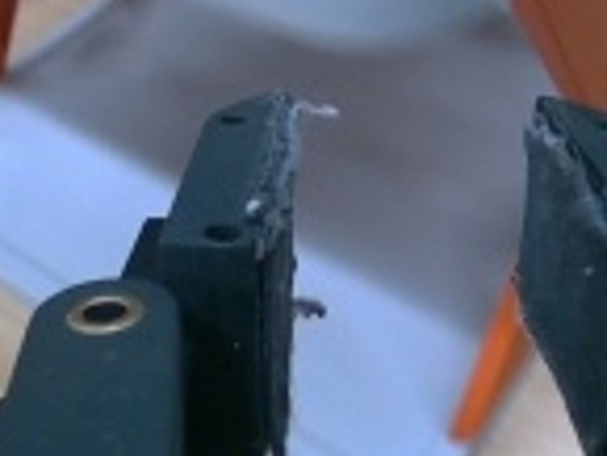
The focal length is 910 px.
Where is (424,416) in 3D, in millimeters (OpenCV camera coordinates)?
(34, 52, 261)

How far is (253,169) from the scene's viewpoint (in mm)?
88

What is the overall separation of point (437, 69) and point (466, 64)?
12 mm

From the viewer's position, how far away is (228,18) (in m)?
0.399

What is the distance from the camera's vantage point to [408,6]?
4.74 inches

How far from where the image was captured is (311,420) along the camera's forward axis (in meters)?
0.264

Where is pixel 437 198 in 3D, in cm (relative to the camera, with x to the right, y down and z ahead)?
(4.7, -1.1, 31.8)

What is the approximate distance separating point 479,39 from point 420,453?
0.619 feet

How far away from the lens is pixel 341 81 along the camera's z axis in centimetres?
36.4

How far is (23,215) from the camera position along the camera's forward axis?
0.329 meters

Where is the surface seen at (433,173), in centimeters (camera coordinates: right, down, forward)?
(4.7, -2.0, 32.6)

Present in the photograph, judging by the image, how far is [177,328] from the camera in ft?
0.235

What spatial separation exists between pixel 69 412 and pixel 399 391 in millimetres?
213

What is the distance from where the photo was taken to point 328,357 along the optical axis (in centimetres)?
27.8

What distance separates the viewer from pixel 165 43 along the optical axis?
39.0 cm
